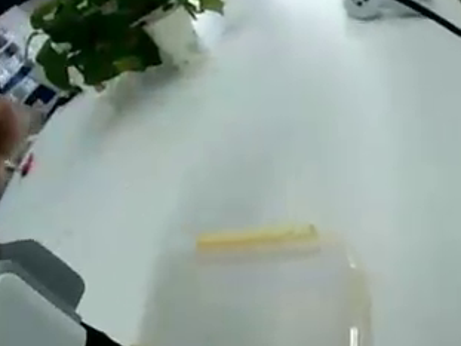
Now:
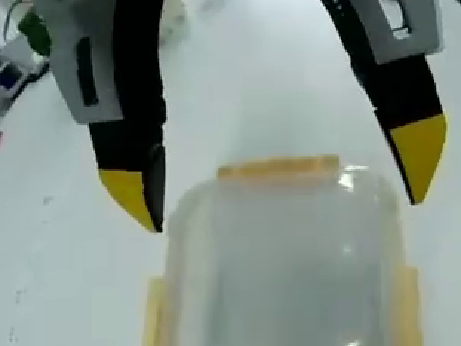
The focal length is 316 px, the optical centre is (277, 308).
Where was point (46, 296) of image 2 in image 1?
hidden
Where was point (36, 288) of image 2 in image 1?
hidden
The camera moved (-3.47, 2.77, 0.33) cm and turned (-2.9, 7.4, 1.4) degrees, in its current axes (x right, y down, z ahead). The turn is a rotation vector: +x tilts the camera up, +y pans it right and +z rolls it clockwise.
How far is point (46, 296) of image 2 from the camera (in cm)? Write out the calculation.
Same point in image 1: hidden, so can't triangulate
Estimated depth ≈ 25.1 cm
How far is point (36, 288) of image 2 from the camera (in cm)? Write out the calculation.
Same point in image 1: hidden, so can't triangulate
Estimated depth ≈ 25.9 cm
